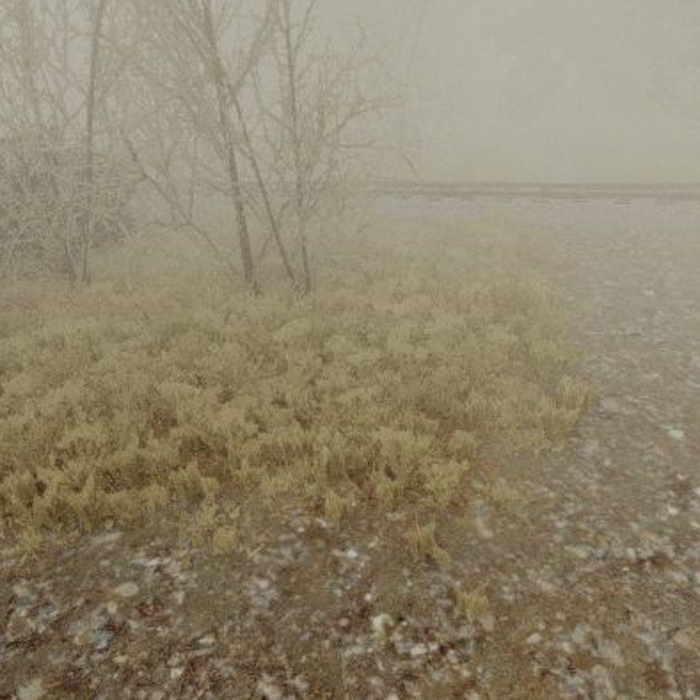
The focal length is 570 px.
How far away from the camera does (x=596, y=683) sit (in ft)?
13.5

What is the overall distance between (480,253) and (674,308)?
15.2ft

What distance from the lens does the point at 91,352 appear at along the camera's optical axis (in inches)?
353

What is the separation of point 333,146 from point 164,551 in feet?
20.0

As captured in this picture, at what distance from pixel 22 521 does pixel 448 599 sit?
14.2 ft

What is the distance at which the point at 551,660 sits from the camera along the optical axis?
430 centimetres

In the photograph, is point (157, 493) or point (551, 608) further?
point (157, 493)

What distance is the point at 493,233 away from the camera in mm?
13950

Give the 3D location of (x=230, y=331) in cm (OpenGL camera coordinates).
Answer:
(-199, 33, -940)

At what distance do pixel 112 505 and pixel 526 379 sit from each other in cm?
547

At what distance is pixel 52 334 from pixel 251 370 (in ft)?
12.7

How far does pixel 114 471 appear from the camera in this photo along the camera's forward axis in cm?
626

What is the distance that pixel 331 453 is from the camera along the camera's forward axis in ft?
20.5

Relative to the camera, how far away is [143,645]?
4.57 meters

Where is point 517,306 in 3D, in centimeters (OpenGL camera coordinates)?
(288, 77, -975)

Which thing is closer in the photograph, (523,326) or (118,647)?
(118,647)

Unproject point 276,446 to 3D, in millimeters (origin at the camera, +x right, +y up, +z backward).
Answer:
(-848, -1092, -6615)

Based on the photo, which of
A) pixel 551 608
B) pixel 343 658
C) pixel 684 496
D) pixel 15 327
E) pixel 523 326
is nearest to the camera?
pixel 343 658

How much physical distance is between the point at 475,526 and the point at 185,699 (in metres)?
2.82

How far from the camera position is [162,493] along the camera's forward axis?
19.7 feet

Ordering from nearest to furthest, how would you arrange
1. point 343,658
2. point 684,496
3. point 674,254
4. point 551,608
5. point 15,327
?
point 343,658 < point 551,608 < point 684,496 < point 15,327 < point 674,254

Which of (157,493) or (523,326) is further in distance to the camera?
(523,326)

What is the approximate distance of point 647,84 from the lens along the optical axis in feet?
107
